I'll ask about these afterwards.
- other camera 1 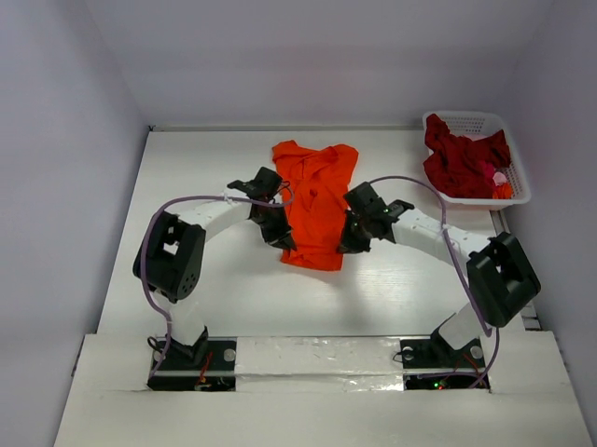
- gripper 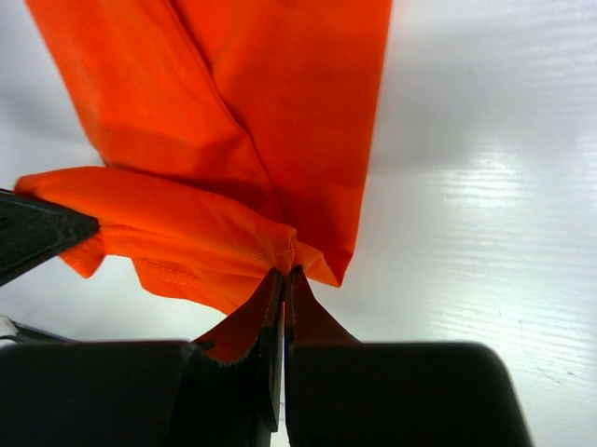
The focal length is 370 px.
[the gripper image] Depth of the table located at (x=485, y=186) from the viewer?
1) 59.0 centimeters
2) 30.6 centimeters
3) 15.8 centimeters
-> 3
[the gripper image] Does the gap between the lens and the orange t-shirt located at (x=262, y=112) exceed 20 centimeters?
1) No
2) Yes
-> 1
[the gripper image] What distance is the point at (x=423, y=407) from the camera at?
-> 3.0 centimeters
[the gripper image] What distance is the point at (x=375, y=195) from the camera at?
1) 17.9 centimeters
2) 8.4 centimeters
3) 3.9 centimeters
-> 1
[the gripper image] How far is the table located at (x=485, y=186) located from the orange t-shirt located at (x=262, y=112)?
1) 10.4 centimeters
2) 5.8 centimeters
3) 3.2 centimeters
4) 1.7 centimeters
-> 1
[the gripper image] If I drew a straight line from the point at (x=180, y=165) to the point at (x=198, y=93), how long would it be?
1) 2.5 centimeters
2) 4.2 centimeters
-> 2
